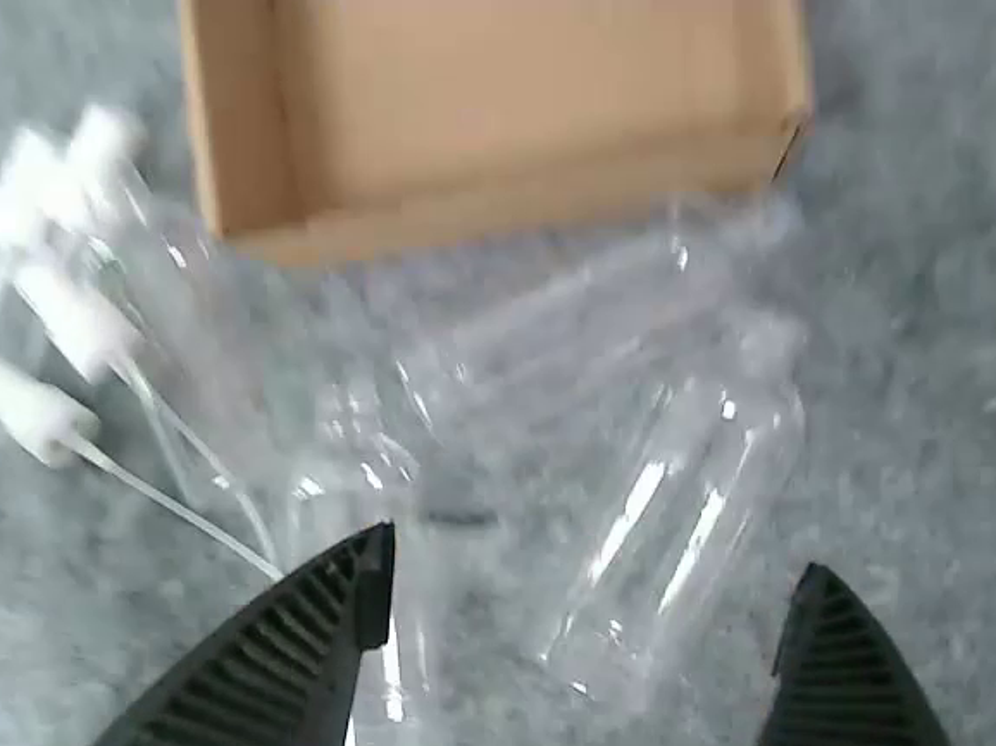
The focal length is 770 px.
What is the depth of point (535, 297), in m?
0.247
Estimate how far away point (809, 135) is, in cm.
22.8
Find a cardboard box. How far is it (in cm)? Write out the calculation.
Pixel: (507, 195)
Edge pixels: (190, 131), (800, 131)
Span in the image = 800 - 190 = 610 px
Physical span: about 16.5 cm
Depth = focal length * physical span / span in the image = 770 * 16.5 / 610 = 20.8 cm
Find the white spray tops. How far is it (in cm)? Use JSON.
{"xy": [50, 169], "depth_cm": 28.5}
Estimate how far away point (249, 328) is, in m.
0.275
